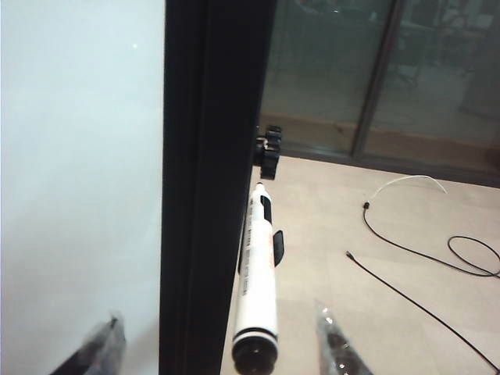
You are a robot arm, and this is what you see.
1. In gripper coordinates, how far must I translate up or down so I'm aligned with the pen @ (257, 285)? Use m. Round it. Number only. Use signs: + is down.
0.02
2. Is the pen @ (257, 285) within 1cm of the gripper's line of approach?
No.
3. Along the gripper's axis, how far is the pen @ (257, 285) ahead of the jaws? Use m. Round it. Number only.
0.03
